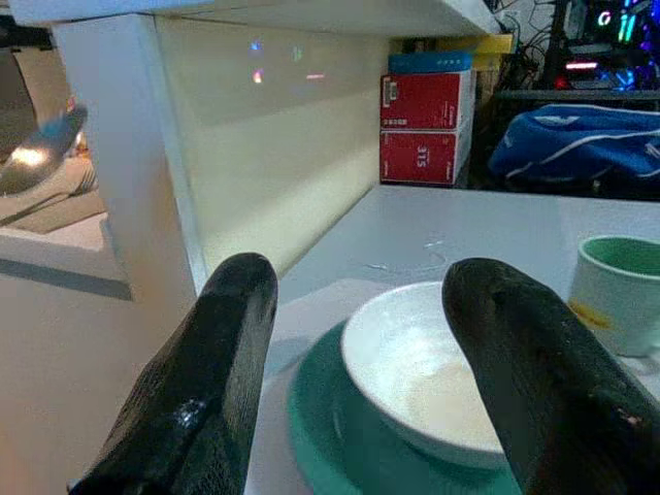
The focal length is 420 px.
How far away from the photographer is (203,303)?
7.6 cm

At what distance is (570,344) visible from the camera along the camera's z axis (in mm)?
64

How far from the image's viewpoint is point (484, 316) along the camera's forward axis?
0.270 feet

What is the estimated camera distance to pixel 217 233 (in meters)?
0.402

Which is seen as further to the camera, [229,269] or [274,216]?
[274,216]

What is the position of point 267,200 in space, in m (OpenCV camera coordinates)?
(-0.073, -0.049, 0.486)

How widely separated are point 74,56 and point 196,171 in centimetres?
12.0

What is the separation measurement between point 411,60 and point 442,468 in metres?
0.764

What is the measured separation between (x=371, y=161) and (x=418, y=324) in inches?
22.25

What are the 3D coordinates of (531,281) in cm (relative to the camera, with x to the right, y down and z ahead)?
(3.9, 0.7, 8.1)

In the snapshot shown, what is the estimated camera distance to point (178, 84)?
1.094ft

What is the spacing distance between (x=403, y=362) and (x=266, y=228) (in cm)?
25.4

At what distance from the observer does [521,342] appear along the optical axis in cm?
6.9

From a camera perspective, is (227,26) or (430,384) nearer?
(430,384)

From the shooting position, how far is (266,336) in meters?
0.091

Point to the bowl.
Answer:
(423,372)

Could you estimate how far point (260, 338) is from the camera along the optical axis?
8.2 centimetres
